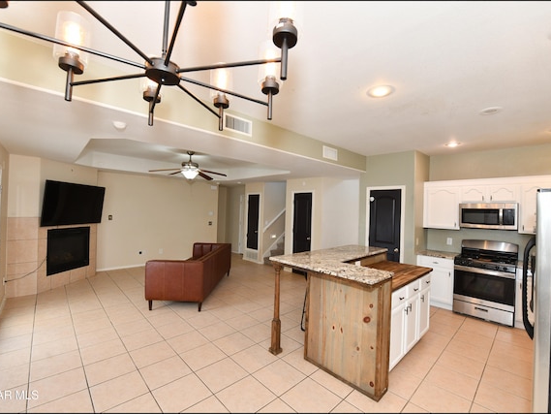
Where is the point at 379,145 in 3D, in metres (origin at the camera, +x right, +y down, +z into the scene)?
(1.64, -0.96, 3.95)

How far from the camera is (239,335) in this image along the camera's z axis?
2.94 meters

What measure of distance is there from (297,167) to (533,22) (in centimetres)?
315

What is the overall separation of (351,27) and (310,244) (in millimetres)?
4601

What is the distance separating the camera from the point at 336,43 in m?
1.62

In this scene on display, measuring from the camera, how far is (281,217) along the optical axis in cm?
732

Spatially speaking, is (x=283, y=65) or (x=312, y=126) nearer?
(x=283, y=65)

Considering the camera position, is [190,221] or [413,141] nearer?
[413,141]

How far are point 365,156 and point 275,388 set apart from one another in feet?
12.9

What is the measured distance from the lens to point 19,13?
4.37ft

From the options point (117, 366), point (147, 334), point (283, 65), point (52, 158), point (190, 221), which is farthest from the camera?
point (190, 221)

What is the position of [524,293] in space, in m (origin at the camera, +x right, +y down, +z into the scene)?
(1.63, 0.56, 1.61)

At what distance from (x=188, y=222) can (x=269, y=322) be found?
459 centimetres

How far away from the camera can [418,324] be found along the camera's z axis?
8.77ft

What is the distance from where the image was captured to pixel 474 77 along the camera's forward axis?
6.33ft

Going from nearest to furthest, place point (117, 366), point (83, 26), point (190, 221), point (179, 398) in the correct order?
point (83, 26), point (179, 398), point (117, 366), point (190, 221)

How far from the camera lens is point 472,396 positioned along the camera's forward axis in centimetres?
187

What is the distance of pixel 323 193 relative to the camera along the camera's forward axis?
5.46m

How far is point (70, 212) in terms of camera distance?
463 centimetres

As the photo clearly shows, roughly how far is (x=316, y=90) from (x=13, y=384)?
344 cm

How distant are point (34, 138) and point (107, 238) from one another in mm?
3554

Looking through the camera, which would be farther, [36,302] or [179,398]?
[36,302]

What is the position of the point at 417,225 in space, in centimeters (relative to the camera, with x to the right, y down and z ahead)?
(240, 31, 419)
